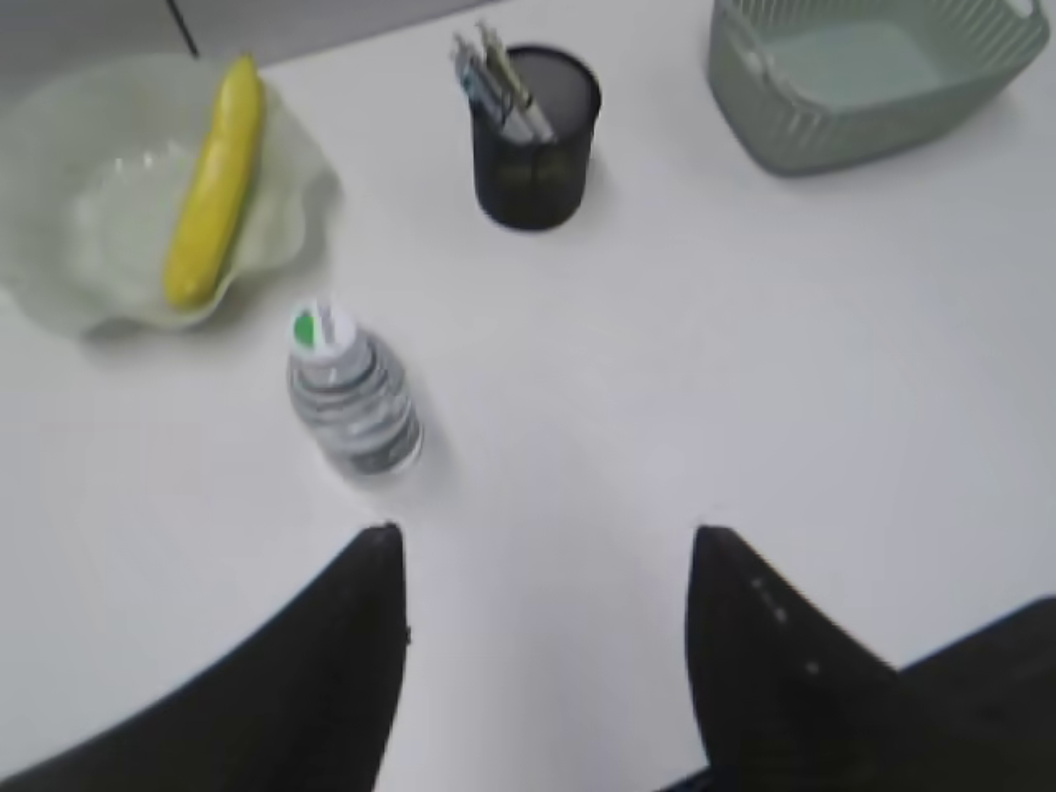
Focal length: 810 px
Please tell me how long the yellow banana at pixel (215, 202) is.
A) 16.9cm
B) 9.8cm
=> A
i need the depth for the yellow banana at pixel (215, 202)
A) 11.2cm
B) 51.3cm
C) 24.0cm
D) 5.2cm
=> B
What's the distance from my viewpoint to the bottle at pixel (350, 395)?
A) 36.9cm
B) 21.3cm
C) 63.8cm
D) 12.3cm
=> A
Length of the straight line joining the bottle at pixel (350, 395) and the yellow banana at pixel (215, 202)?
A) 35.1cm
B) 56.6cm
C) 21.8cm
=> C
